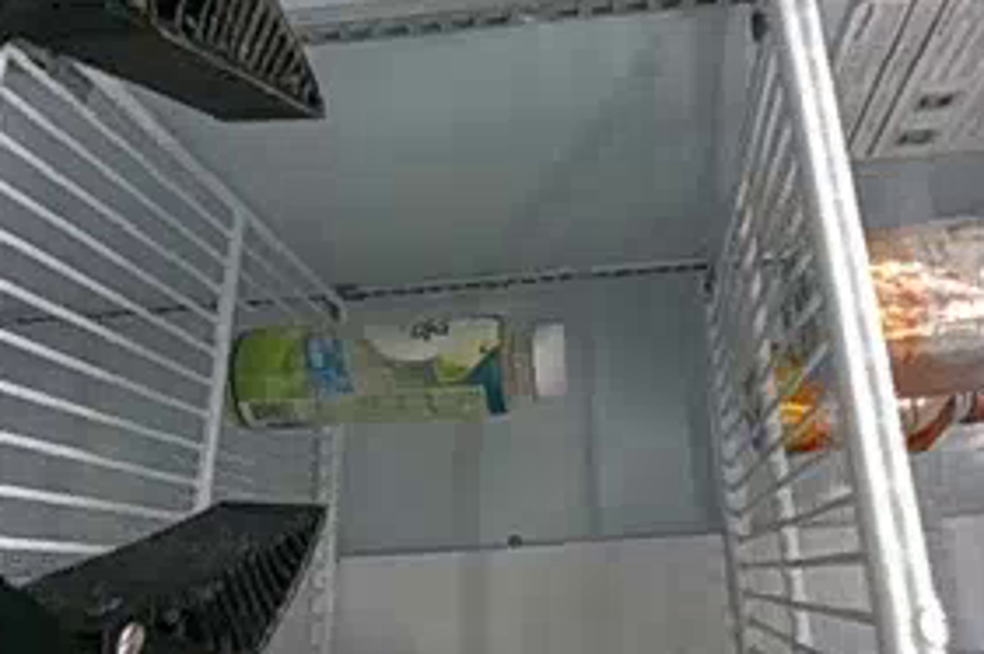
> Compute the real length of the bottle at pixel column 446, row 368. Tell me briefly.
Looks like 6.7 inches.
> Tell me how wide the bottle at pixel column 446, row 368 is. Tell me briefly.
Roughly 2.0 inches.
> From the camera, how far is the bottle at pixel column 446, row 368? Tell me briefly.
15.3 inches.
